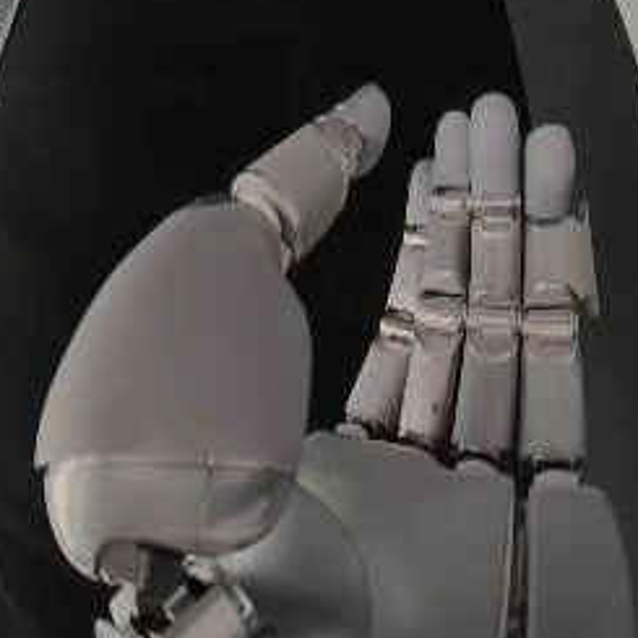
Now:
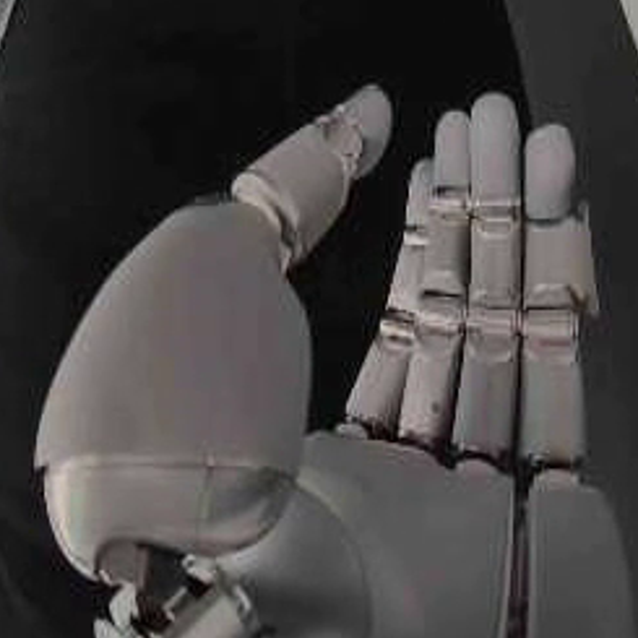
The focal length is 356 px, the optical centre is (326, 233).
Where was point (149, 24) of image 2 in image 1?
[154, 31]
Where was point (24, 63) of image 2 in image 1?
[28, 64]
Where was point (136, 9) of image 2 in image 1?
[141, 15]
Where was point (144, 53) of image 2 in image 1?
[148, 59]
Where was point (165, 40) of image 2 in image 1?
[169, 47]
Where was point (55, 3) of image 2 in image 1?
[61, 5]
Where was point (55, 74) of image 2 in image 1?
[59, 76]
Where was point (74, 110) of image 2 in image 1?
[76, 114]
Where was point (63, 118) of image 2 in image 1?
[66, 121]
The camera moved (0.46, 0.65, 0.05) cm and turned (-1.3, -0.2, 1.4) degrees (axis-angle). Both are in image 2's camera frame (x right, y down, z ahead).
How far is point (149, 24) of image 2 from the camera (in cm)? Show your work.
In image 1: (154, 31)
Lens distortion: too large to triangulate
Depth: about 87.7 cm
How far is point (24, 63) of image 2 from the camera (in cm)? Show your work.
In image 1: (28, 64)
Lens distortion: too large to triangulate
Depth: about 98.9 cm
